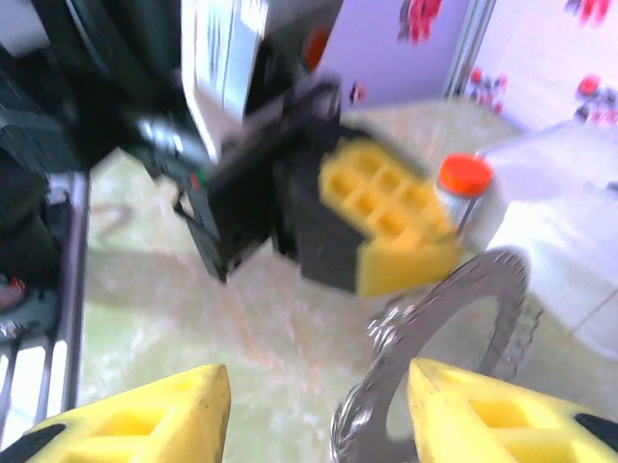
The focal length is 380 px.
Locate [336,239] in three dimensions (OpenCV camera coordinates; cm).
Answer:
(0.9, 0.3, 14.3)

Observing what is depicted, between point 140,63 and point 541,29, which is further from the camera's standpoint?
point 541,29

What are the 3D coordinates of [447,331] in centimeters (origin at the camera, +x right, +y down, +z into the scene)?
(13.7, 10.0, 37.9)

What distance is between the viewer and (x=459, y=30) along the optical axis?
2.462ft

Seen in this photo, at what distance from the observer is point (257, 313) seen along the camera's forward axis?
383 millimetres

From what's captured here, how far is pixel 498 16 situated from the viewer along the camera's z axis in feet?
2.296

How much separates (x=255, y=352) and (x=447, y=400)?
0.306 metres

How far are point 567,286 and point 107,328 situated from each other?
45.2 centimetres

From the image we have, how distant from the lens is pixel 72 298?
15.11 inches

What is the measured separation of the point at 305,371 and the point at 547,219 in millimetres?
281

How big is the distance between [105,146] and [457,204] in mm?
328

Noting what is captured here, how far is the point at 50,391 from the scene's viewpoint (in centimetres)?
32.1

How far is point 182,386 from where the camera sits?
7.8 cm

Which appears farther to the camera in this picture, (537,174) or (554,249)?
(537,174)

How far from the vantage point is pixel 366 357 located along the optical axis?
0.356m

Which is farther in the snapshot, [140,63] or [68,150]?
[68,150]

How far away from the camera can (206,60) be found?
126 millimetres
